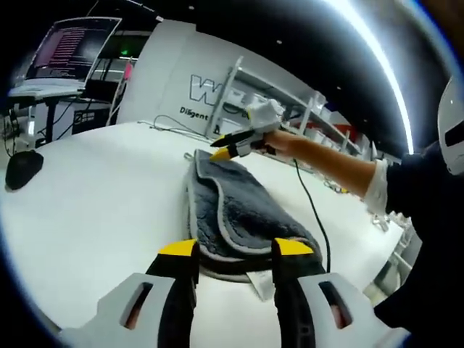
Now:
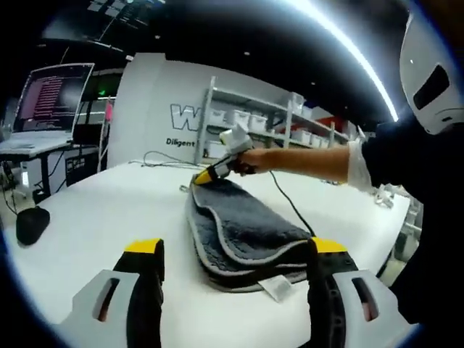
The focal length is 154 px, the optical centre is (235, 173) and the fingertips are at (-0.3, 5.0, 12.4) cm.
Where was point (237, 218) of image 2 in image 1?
[240, 197]
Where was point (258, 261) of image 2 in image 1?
[253, 250]
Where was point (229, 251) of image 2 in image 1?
[225, 232]
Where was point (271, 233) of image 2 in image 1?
[273, 222]
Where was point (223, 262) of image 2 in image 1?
[215, 243]
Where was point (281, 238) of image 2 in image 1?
[283, 230]
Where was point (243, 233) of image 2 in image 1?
[244, 215]
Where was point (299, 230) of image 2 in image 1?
[300, 226]
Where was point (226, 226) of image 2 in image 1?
[228, 203]
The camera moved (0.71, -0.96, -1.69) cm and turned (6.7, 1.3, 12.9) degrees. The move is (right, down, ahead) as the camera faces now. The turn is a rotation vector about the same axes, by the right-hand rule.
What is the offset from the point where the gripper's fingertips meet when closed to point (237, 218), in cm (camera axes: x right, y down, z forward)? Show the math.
Match in image 1: (240, 197)
Lens distortion: small
Corrected for the turn = (240, 197) rotated by (-6.7, -1.3, -12.9) degrees = (244, 214)
Shift in x = 244 - 237 = 7 px, too small to triangulate
Depth by eye: about 21.5 cm
Right of the camera: about 0.3 cm
Down from the camera: about 6.5 cm
From the fingertips = (right, down, depth) - fingertips = (0.3, 6.5, 21.5) - (-0.3, 5.0, 12.4) = (0.6, 1.5, 9.1) cm
Between the fingers? no
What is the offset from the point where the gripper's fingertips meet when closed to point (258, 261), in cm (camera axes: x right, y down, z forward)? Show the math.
Match in image 1: (253, 250)
Lens distortion: large, but it has little effect on this depth
Corrected for the turn = (253, 250) rotated by (-6.7, -1.3, -12.9) degrees = (270, 267)
Shift in x = 270 - 258 = 12 px
Pixels from centre = 270 - 235 = 35 px
Depth = (focal length * move right - pixels from centre * move ahead) / shift = (154 * 0.71 - 35 * (-1.69)) / 12 = (109.34 - (-59.15)) / 12 = 168.49 / 12 = 14.0 cm
Right of the camera: about 2.4 cm
Down from the camera: about 9.1 cm
From the fingertips = (right, down, depth) - fingertips = (2.4, 9.1, 14.0) - (-0.3, 5.0, 12.4) = (2.7, 4.1, 1.6) cm
Between the fingers? no
